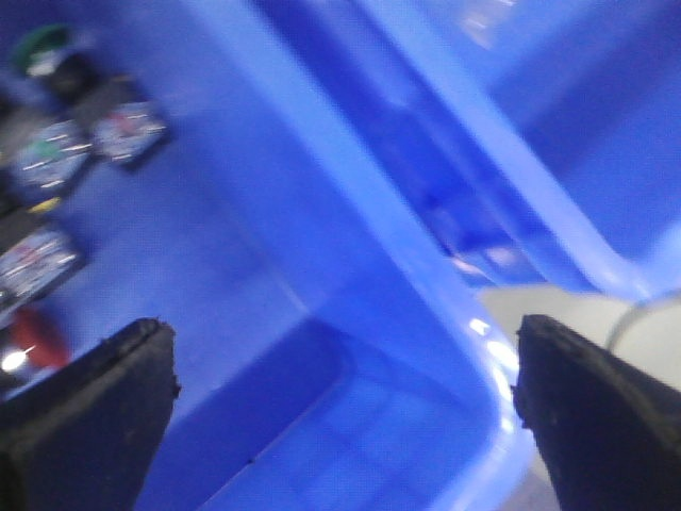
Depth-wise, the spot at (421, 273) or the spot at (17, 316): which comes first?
the spot at (421, 273)
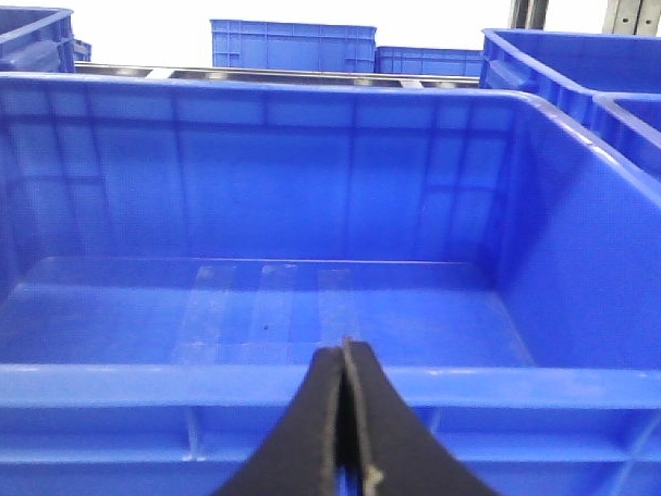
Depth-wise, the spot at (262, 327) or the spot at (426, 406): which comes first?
the spot at (426, 406)
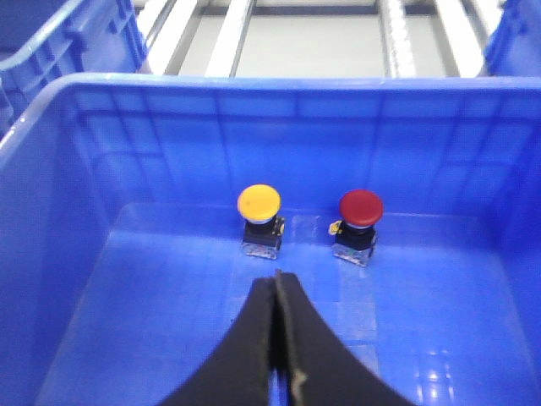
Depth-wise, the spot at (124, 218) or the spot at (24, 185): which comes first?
the spot at (24, 185)
